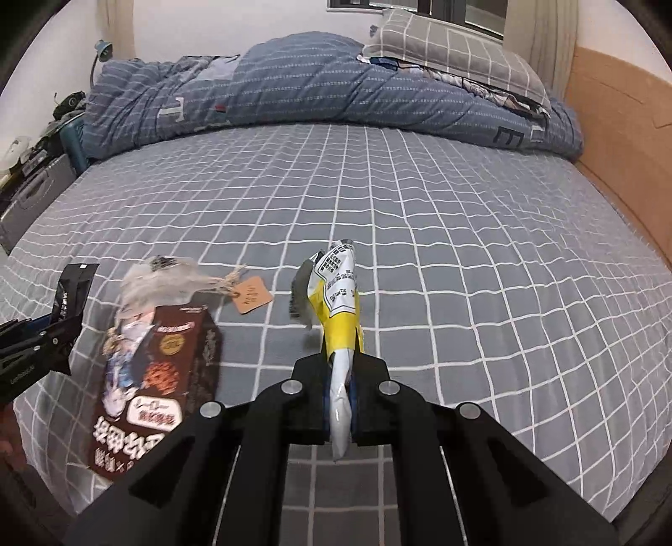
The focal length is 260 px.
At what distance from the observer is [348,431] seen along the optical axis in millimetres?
63

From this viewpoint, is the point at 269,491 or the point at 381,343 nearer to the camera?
the point at 269,491

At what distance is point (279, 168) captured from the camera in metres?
0.455

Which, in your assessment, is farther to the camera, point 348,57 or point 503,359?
point 348,57

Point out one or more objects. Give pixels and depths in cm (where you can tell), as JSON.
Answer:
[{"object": "tan tag", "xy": [251, 296], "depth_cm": 23.5}, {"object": "silver wrapper", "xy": [299, 294]}, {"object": "grey checked pillow", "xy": [454, 55]}]

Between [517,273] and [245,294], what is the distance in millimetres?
308

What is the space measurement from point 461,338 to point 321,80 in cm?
70.4

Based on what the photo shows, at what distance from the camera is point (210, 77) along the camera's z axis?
55.4 centimetres

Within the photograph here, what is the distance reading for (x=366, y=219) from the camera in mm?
334

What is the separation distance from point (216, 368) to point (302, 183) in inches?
12.67

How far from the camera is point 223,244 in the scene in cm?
29.2

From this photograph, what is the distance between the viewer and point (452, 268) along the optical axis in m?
0.272

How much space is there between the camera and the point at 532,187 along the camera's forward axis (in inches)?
18.88

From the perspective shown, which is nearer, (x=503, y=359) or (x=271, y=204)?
(x=503, y=359)

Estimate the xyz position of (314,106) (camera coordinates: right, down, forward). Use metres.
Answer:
(-0.078, -0.473, 0.618)

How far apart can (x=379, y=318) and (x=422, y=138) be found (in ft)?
2.012

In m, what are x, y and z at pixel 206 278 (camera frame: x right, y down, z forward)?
(-0.127, 0.005, 0.218)

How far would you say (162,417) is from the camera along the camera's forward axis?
0.363 ft
